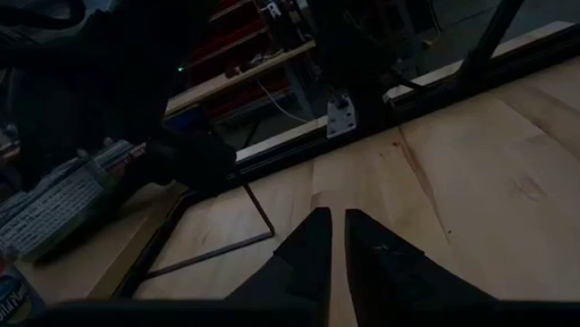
> Which has more distance from the camera: point (342, 319) or point (178, 106)?
Of point (178, 106) and point (342, 319), the one farther from the camera is point (178, 106).
> Can you estimate how far point (538, 270) is from point (241, 5)? I need it in m.
Between point (241, 5) and point (538, 270), the distance is 3.53 m.
> distance from camera to point (538, 270)? I need it in m.
The estimated depth of point (538, 270) from the camera is 0.25 m.
> Tell which is farther away: point (221, 59) or point (560, 123).
Comparing how far point (221, 59) and point (560, 123) are from the camera, the farther is point (221, 59).
> In this picture, how far from the camera is point (243, 92)? I need it in m.
The camera is separated from point (243, 92) by 3.36 m.
